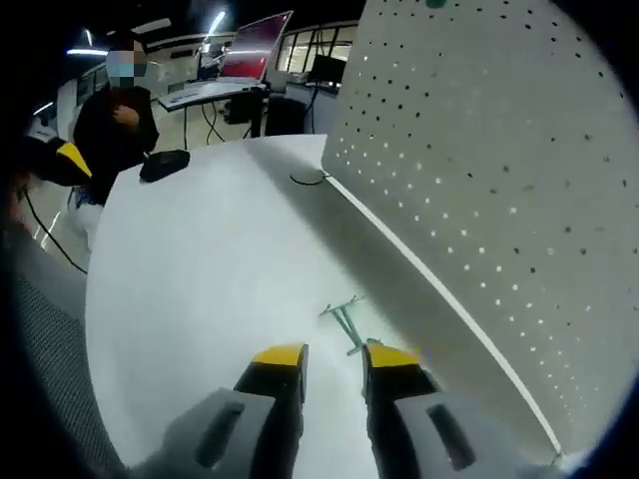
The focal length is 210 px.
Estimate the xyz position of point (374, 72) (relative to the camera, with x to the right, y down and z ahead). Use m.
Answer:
(0.052, -0.211, 0.189)

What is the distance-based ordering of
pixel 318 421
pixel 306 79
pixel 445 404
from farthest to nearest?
1. pixel 306 79
2. pixel 318 421
3. pixel 445 404

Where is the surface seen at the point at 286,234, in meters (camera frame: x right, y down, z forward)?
(-0.051, -0.012, 0.231)

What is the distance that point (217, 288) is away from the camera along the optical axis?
165 millimetres

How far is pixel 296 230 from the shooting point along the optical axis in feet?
0.786

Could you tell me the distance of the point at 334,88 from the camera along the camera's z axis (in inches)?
81.77

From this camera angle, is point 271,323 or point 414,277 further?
point 414,277

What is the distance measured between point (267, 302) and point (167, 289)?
0.326 ft

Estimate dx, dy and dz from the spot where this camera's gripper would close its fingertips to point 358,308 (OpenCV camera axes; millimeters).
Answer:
(13, 3, 58)

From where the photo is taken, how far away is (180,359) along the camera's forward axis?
113 mm

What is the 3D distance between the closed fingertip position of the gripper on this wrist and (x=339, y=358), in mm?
41

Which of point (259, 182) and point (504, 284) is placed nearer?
point (504, 284)

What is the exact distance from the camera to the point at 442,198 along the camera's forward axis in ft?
0.617

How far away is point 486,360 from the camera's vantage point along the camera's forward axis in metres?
0.162

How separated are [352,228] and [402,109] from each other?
0.157 meters

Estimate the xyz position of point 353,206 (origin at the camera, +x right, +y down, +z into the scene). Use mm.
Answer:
(31, -56, 299)

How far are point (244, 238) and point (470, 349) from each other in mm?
275

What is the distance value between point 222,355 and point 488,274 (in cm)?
24.6

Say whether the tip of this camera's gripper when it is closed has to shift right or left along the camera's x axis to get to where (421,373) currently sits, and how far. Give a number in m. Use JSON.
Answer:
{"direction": "right", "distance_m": 0.027}

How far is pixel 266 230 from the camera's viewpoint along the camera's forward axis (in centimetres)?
22.9

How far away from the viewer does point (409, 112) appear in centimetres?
18.1

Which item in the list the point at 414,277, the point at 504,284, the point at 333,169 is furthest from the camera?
the point at 333,169

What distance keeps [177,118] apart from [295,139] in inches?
153.12

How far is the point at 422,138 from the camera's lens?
0.182m

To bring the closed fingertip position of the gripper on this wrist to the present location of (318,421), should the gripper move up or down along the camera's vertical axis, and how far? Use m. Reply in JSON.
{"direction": "down", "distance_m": 0.069}

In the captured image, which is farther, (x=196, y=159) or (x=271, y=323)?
(x=196, y=159)

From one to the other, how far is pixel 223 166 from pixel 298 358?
1.119 ft
